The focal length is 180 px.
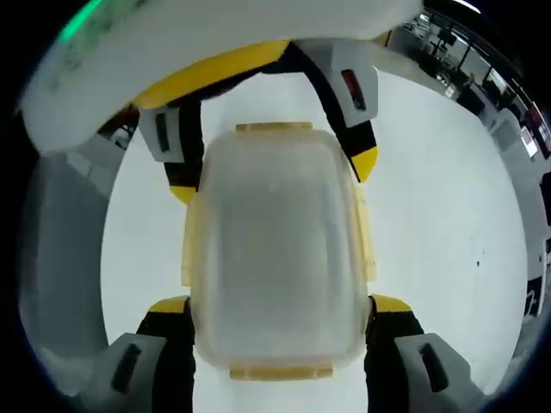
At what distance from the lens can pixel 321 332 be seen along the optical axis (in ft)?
0.319

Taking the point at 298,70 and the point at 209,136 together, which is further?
the point at 298,70

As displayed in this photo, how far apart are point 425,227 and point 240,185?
228mm

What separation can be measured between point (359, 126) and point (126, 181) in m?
0.306

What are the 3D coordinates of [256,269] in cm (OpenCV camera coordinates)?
(-1.4, 3.7, 11.2)

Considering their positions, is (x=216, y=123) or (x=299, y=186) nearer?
(x=299, y=186)

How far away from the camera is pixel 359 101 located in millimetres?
72

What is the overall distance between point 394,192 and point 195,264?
0.227 m

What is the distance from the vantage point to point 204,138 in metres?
0.224

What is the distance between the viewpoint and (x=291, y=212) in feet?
0.402

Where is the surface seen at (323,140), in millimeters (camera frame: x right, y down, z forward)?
(36, -57, 134)

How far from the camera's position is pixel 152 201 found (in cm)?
19.4

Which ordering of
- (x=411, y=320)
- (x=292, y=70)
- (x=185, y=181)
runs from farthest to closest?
1. (x=292, y=70)
2. (x=185, y=181)
3. (x=411, y=320)

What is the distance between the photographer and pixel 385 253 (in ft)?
0.558

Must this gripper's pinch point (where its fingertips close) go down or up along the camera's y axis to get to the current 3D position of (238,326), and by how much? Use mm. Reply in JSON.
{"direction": "down", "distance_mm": 18}

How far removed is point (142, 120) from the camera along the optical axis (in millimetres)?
64

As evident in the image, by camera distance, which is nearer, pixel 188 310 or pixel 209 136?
pixel 188 310

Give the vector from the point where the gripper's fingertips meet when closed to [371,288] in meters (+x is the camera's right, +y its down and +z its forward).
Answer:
(0.085, 0.023, 0.031)

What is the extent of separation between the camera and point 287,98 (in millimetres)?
253

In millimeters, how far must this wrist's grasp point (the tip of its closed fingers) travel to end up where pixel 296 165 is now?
90

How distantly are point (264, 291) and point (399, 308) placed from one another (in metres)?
0.083

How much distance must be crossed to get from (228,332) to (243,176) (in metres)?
0.108

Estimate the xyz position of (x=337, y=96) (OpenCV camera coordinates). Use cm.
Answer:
(2.8, -5.4, 6.9)

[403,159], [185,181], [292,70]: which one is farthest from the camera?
[292,70]

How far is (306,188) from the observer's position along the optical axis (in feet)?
0.414

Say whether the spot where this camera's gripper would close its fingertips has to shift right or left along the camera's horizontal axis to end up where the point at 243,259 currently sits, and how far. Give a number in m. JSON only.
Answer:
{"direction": "left", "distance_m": 0.034}

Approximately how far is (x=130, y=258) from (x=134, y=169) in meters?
0.140
